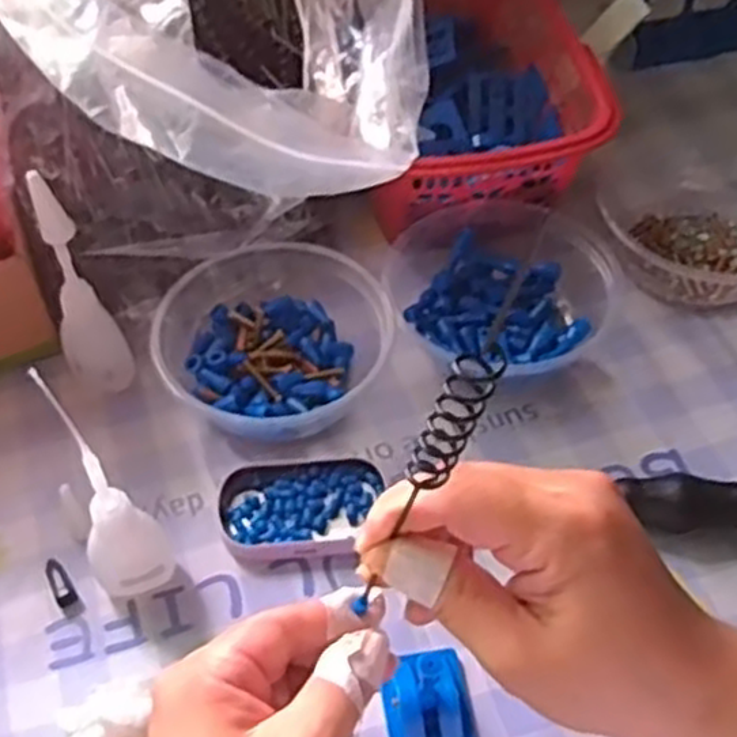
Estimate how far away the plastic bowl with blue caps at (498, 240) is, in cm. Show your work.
Edge pixels: (387, 288), (620, 288)
Actual size: about 12.1 cm
Apparent size = 620 - 387 = 233 px
Focal length: about 930 px
Distance from the camera = focal length * actual size / apparent size = 930 * 12.1 / 233 = 48.3 cm
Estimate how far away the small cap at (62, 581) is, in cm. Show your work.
Edge pixels: (47, 559), (71, 607)
Actual size: about 2.5 cm
Apparent size = sqrt((71 - 47)^2 + (607 - 559)^2) = 54 px
Distance from the camera = focal length * actual size / apparent size = 930 * 2.5 / 54 = 43.1 cm
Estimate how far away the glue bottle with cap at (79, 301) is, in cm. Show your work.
Edge pixels: (24, 174), (121, 391)
Actual size: about 11.3 cm
Apparent size = sqrt((121 - 24)^2 + (391 - 174)^2) = 238 px
Distance from the camera = focal length * actual size / apparent size = 930 * 11.3 / 238 = 44.2 cm
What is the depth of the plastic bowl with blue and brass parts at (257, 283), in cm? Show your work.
Edge pixels: (149, 340), (394, 340)
Actual size: about 12.4 cm
Apparent size = 394 - 149 = 245 px
Distance from the camera = focal length * actual size / apparent size = 930 * 12.4 / 245 = 47.1 cm
